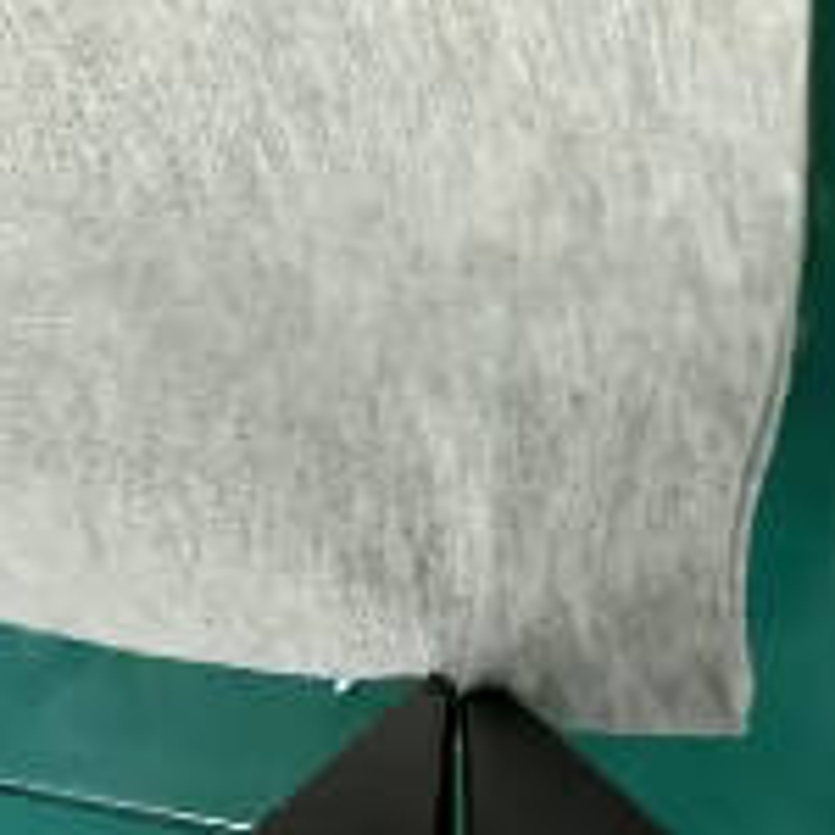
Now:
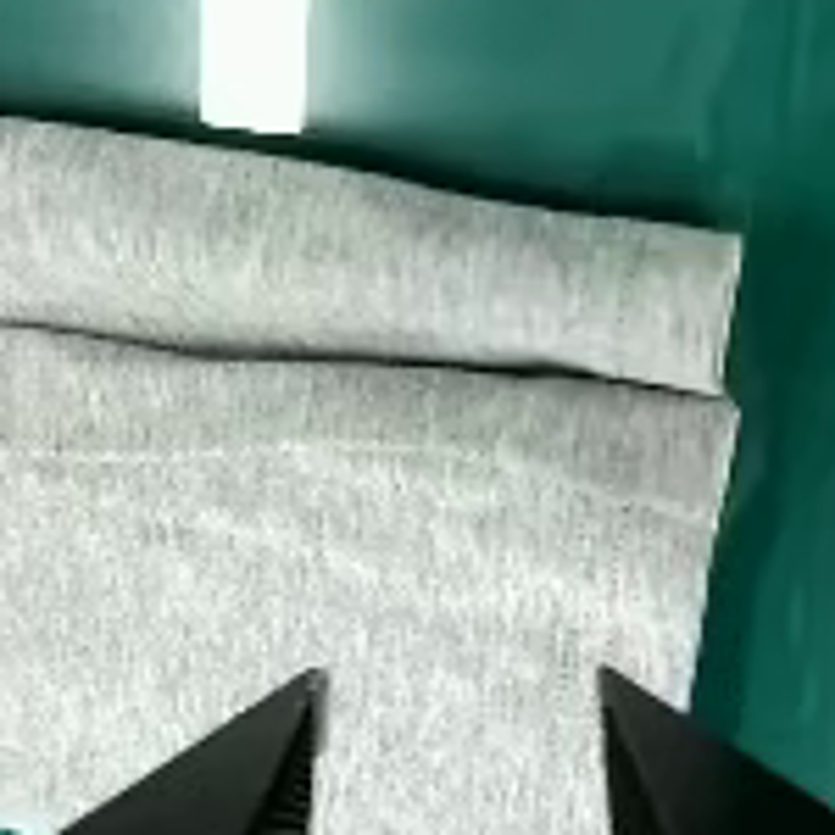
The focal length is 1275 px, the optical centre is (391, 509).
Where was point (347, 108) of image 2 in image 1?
out of view
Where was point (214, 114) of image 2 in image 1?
out of view
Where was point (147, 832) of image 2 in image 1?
on the gripper
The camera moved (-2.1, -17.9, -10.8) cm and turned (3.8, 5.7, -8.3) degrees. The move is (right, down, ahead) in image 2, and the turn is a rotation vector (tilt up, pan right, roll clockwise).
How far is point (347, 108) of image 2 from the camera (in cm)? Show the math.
Match in image 1: out of view, so can't triangulate
Estimated depth ≈ 20.1 cm
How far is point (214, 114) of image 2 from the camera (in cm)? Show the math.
Match in image 1: out of view, so can't triangulate
Estimated depth ≈ 20.7 cm
